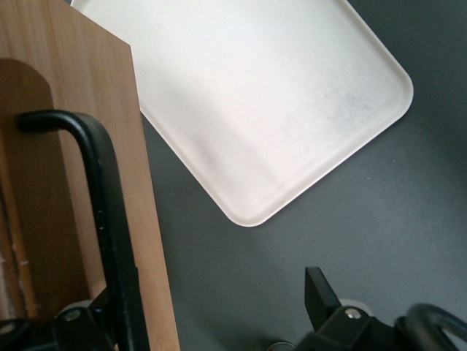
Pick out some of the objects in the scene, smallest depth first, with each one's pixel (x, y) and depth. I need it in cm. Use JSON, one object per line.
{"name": "wooden box with handle", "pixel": [52, 56], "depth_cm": 13.0}
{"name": "white plastic tray", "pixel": [260, 100], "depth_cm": 35.4}

